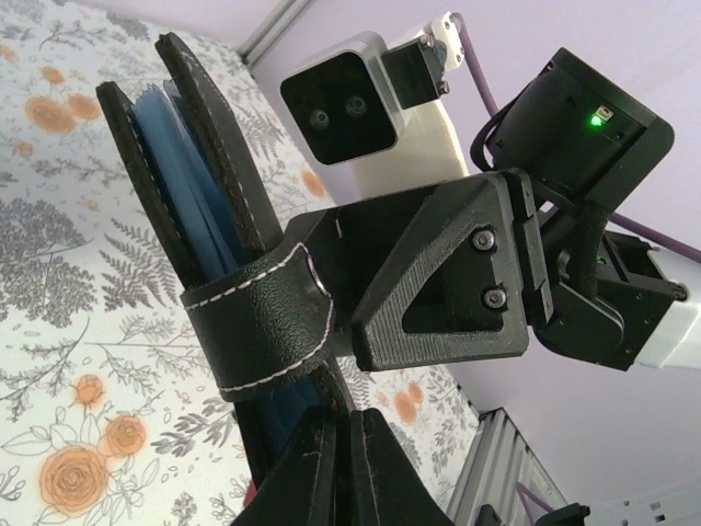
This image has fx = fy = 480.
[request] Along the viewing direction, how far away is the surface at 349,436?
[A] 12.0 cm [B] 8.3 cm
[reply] [B]
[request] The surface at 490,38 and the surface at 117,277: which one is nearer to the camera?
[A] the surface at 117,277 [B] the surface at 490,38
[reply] [A]
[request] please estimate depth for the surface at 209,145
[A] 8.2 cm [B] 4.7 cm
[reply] [A]
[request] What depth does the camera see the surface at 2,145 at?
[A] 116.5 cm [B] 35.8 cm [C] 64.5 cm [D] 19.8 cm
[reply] [B]
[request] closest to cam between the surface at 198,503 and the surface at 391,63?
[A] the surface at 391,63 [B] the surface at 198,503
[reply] [A]
